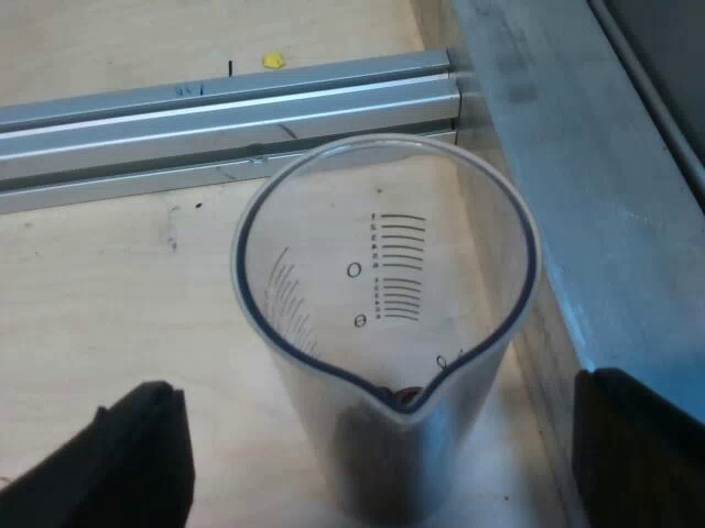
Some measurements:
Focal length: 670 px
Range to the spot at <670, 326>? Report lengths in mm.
174 mm.
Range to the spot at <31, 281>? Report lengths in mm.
253 mm.
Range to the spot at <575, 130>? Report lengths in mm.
215 mm.
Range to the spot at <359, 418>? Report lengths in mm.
113 mm.
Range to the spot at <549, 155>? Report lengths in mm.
210 mm.
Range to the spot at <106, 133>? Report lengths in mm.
253 mm.
